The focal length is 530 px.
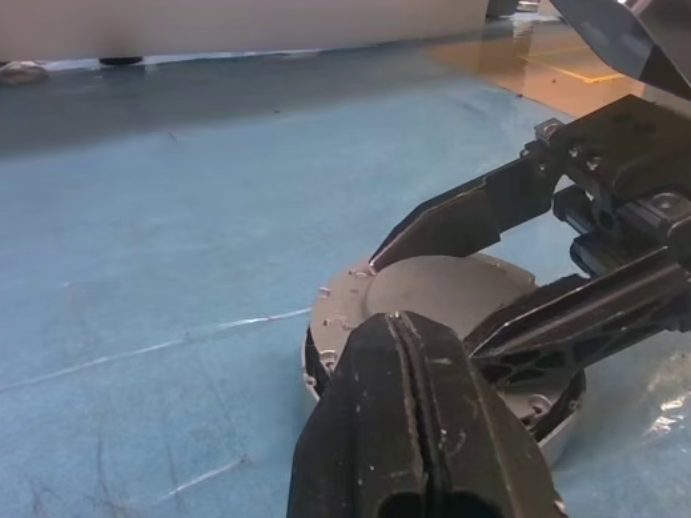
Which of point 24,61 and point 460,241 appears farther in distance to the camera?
point 24,61

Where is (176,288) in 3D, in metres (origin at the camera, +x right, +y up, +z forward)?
(-0.079, -0.014, 0.243)

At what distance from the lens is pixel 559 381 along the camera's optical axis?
0.15 m

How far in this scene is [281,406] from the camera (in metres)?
0.19

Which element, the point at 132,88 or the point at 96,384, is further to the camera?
the point at 132,88

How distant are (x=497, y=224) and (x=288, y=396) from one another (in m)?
0.10

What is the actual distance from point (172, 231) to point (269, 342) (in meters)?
0.11

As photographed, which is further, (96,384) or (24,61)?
(24,61)

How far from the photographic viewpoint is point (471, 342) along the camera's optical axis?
0.14 m

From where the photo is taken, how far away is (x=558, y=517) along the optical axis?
0.06 meters

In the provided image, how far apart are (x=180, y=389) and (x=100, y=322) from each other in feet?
0.19

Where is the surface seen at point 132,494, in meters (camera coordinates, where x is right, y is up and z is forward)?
(-0.065, -0.072, 0.155)

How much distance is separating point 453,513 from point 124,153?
0.37m

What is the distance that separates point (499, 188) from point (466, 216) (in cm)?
1.5

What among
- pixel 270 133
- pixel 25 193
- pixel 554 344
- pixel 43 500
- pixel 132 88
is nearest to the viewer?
pixel 554 344

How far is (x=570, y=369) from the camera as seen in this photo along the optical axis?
0.14m

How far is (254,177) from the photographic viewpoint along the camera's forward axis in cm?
33.9

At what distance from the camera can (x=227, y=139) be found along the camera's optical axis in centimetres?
39.5

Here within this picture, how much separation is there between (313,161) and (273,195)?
0.181 feet

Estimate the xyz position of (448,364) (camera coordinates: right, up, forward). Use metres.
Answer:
(0.015, -0.015, 0.075)

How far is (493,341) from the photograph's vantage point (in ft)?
0.45

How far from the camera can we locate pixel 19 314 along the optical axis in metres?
0.22

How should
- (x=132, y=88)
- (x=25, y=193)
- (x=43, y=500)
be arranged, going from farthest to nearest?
(x=132, y=88), (x=25, y=193), (x=43, y=500)
